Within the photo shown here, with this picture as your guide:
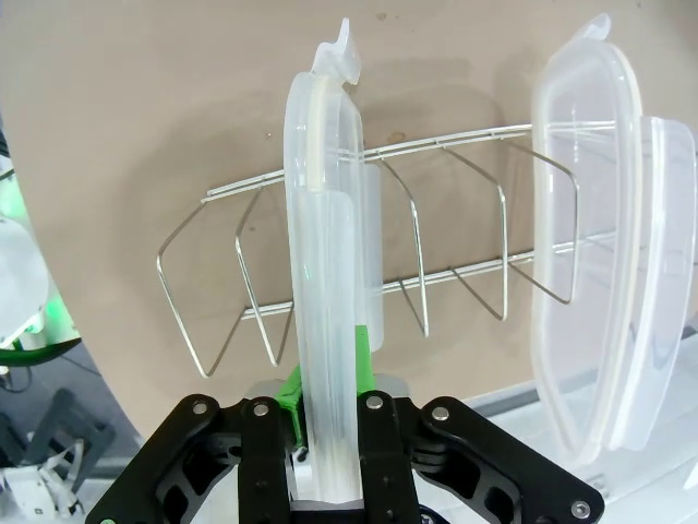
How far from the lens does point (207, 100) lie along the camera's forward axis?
230 mm

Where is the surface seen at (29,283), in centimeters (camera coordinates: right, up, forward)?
(-39.0, -1.8, 36.3)

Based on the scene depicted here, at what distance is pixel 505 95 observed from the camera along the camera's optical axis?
9.18 inches

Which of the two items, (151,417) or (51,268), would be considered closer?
(51,268)

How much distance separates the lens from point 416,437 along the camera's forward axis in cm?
9.8

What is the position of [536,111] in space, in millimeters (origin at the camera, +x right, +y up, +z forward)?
(124, 106, 235)

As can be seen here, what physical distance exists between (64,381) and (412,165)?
1968 millimetres

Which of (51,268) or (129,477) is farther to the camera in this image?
(51,268)

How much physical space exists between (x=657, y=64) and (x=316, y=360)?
334 millimetres

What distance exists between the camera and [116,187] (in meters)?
0.246

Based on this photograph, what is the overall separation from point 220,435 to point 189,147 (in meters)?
0.203

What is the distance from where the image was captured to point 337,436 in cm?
11.4

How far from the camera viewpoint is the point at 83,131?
230 millimetres

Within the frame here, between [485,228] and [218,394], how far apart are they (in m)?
0.250

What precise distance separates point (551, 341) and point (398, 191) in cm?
17.7

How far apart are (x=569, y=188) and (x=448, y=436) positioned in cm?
22.8

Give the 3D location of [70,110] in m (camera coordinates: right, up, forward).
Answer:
(-0.211, 0.117, 0.224)

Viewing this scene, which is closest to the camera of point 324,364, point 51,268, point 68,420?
point 324,364

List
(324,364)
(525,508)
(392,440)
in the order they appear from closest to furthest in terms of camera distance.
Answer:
1. (525,508)
2. (392,440)
3. (324,364)

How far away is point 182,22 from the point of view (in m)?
0.210

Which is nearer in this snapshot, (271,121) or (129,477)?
(129,477)

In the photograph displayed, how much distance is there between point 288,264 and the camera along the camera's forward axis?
271 millimetres

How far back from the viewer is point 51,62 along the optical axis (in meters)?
0.209
